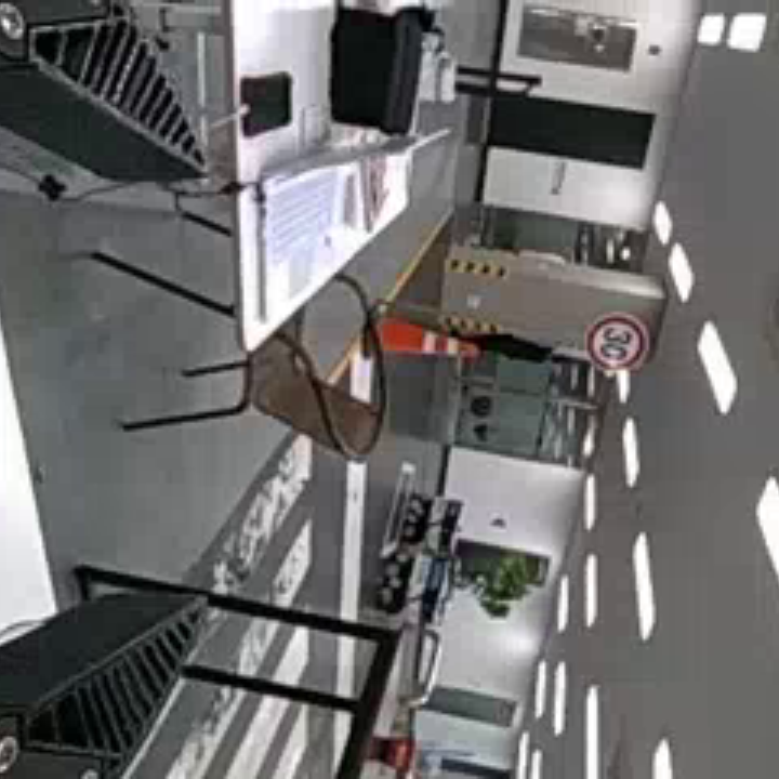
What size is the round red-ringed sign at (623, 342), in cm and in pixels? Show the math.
Physical size: about 41.1 cm
Edges: (589, 342), (647, 342)
Size in pixels = 647 - 589 = 58 px
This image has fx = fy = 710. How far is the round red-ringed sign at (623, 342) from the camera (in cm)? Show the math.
Depth = focal length * physical size / size in pixels = 710 * 41.1 / 58 = 503.1 cm
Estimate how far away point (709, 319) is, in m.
6.133
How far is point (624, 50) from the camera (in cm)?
876.6
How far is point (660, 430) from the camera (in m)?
7.213
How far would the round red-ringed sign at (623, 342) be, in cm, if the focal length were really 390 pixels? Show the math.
Depth = focal length * physical size / size in pixels = 390 * 41.1 / 58 = 276.4 cm
